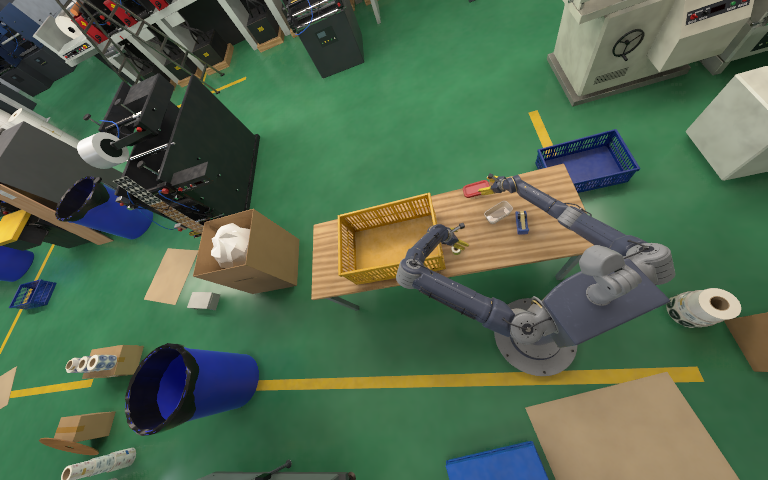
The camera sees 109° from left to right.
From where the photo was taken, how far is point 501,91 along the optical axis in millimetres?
3028

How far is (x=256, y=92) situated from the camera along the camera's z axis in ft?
15.133

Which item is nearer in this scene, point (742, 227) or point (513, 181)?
point (513, 181)

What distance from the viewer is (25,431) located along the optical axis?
3278 mm

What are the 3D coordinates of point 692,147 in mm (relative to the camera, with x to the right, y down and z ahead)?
(2481, -744, 2215)

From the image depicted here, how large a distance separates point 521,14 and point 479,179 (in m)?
2.411

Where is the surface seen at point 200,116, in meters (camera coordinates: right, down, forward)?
(-2.082, -1.401, 3.126)

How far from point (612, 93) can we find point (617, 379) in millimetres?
2492

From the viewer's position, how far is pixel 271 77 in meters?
4.649

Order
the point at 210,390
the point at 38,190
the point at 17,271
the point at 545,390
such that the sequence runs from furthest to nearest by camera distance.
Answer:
the point at 17,271 > the point at 38,190 > the point at 210,390 > the point at 545,390

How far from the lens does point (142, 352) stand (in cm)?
318.6

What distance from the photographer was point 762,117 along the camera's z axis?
1686 mm

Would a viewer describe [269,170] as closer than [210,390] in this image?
No

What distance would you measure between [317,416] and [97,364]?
242.3cm

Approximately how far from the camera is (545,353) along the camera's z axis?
1.877 m

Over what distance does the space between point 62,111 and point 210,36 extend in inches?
226.35

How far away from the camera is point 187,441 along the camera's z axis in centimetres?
258.9

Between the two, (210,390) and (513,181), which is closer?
(513,181)

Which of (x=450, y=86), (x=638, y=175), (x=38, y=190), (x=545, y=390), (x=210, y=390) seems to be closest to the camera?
(x=545, y=390)

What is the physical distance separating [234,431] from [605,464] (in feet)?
9.318

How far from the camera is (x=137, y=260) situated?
12.695 ft

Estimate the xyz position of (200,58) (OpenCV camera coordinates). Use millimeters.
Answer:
(-3434, -3396, 5155)

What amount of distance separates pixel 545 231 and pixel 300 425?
2.421 meters
